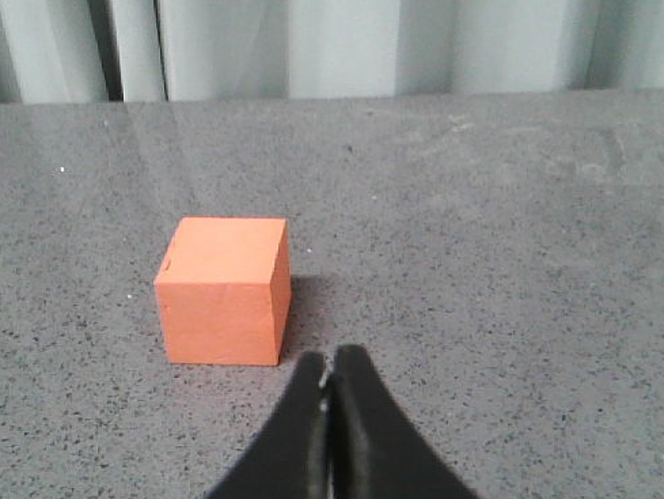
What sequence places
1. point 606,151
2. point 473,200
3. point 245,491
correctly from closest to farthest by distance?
1. point 245,491
2. point 473,200
3. point 606,151

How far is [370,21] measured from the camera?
624 mm

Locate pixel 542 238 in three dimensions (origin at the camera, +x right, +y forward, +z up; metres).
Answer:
(0.145, 0.464, 0.008)

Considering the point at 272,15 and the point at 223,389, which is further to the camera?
the point at 272,15

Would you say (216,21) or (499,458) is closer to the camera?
(499,458)

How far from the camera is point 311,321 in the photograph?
403mm

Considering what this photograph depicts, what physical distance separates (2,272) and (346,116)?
324 mm

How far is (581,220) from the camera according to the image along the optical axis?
1.572 feet

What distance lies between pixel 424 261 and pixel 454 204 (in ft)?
0.241

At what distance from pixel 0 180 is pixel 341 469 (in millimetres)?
533

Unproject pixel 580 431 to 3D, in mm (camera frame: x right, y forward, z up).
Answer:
(122, 336, -89)

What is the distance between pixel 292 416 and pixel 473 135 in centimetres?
52.9

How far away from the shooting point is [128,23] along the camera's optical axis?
62.3 centimetres

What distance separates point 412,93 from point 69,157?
33.1 centimetres

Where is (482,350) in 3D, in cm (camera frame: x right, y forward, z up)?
(8.5, 38.1, -5.6)

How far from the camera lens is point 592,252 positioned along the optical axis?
1.476 ft

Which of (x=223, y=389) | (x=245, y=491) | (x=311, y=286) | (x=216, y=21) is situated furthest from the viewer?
(x=216, y=21)

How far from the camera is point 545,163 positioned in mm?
545

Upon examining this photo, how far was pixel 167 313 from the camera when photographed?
35.5cm

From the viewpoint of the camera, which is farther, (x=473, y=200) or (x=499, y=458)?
(x=473, y=200)

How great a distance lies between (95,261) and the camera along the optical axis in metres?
0.457

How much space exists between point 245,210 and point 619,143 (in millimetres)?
321

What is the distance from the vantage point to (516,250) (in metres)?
0.454
